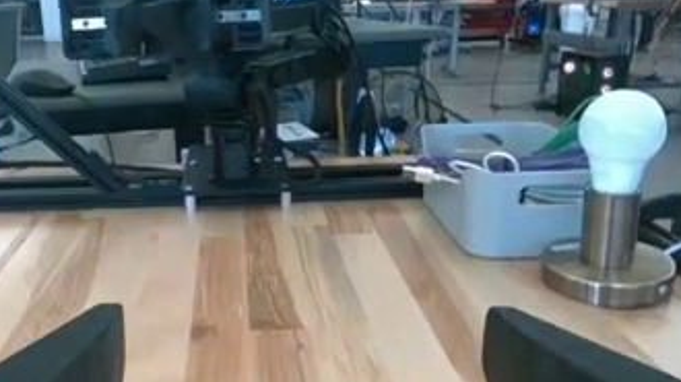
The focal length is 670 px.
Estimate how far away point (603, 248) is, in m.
0.525
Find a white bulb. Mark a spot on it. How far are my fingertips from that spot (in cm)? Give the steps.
Where the fingertips would meet: pixel (308, 333), depth ≈ 10.9 cm
White bulb: pixel (624, 122), depth ≈ 49.1 cm
Forward = object depth − fingertip depth = 49.1 − 10.9 = 38.2 cm
Right of the fingertips ≈ 26.9 cm
Down from the fingertips ≈ -8.9 cm
Distance = √(forward² + right² + down²) = √(38.2² + 26.9² + (-8.9)²) = 47.6 cm
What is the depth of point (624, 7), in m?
4.519
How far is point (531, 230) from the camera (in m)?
0.583
